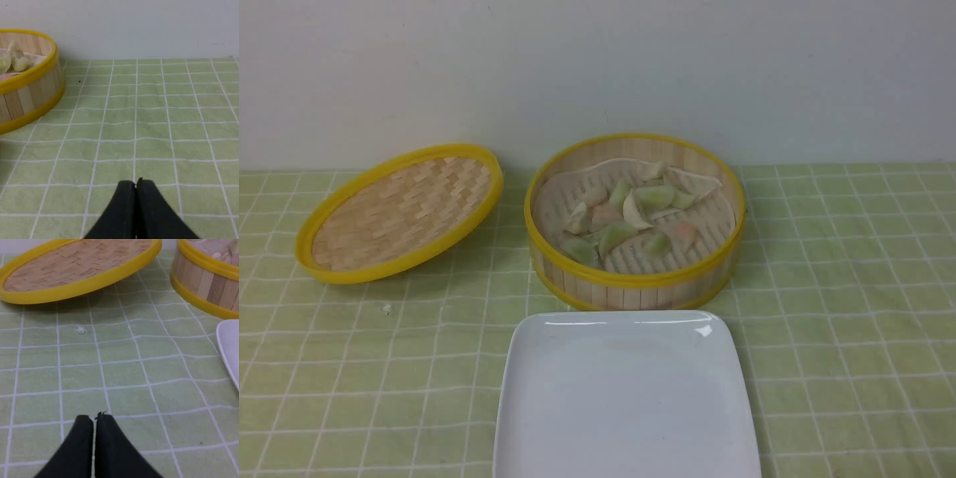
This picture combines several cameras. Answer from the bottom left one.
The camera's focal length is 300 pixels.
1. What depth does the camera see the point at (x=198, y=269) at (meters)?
That's 0.424 meters.
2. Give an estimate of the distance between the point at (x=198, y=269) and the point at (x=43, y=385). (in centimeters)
approx 26.5 centimeters
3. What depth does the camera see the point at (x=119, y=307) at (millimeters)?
Maybe 435 millimeters.
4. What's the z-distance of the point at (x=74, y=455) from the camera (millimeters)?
The camera is 83 millimeters from the point at (x=74, y=455).
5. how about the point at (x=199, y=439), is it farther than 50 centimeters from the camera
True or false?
false
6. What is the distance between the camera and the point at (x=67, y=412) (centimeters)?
Roughly 28.9 centimeters from the viewpoint.
